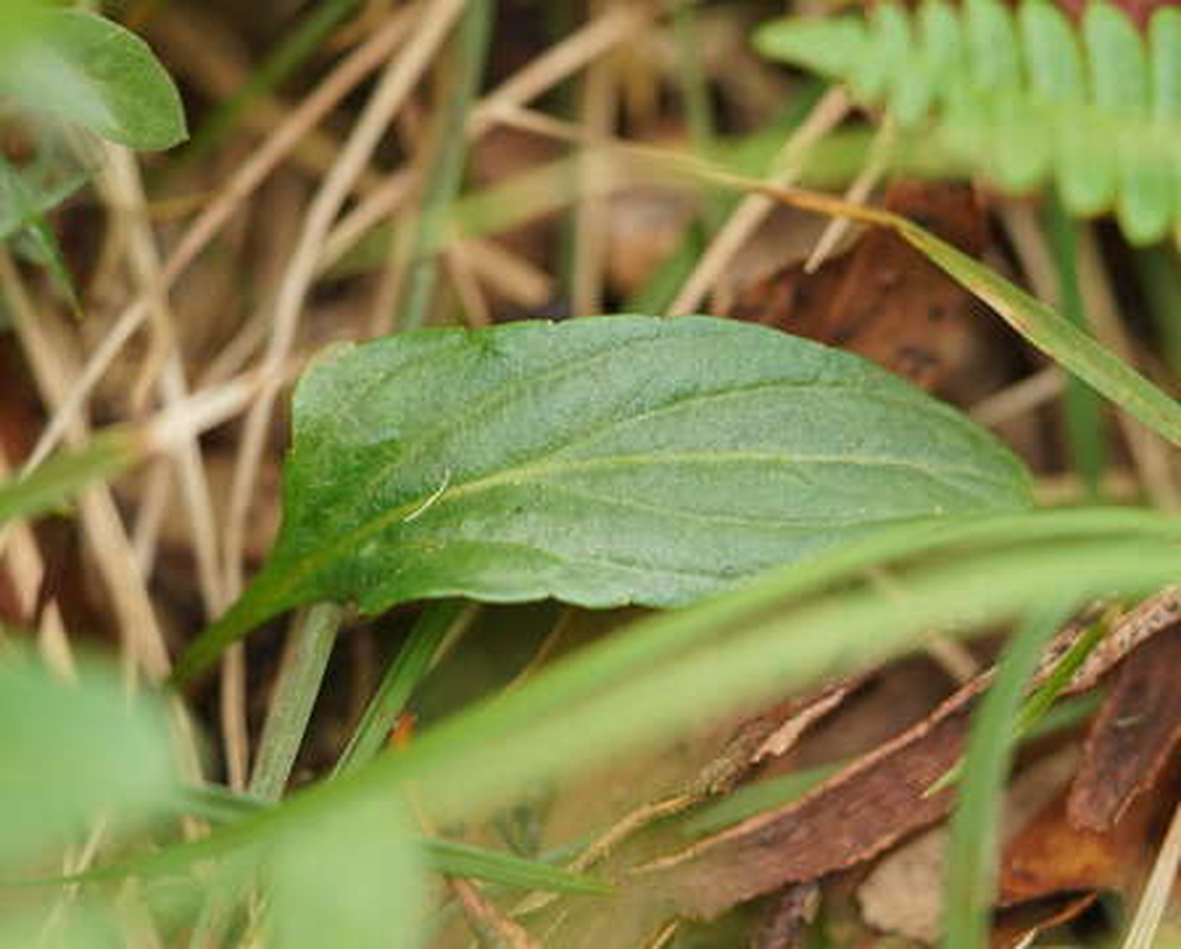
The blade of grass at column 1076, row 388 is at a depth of 162 mm.
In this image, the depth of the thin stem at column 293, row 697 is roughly 140 mm.
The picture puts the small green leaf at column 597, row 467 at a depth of 136 mm.
